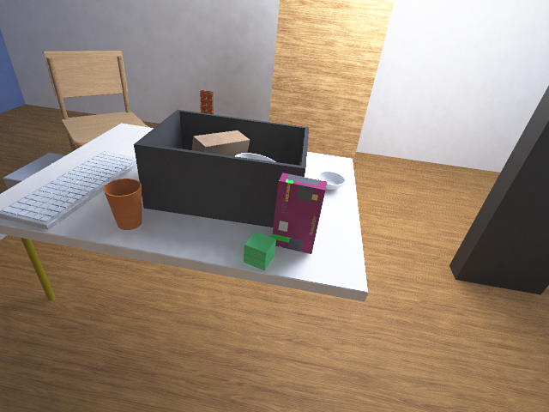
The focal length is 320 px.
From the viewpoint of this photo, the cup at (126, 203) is 26 in away.
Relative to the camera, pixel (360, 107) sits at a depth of 86 in.
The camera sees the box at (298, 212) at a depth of 26 in.
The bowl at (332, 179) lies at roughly 39 in from the camera.
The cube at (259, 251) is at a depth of 25 in.
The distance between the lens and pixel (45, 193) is 30 in.
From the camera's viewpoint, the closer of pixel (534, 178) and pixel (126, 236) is pixel (126, 236).
